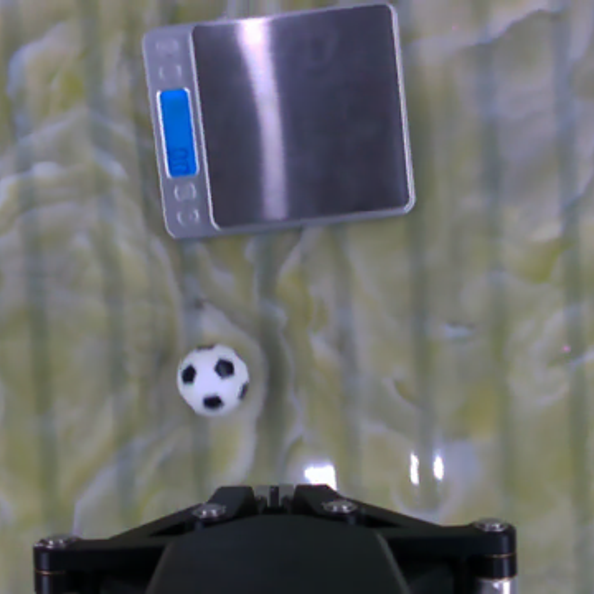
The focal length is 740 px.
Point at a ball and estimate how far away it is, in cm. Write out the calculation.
Location: (213, 370)
Endpoints: (188, 354), (238, 404)
Size in the image = sqrt((238 - 188)^2 + (404 - 354)^2) = 71 px
Physical size: about 3.5 cm
Distance = focal length * physical size / size in the image = 740 * 3.5 / 71 = 36.5 cm
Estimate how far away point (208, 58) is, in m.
0.373
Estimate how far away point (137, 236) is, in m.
0.388
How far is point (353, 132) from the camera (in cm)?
37.4
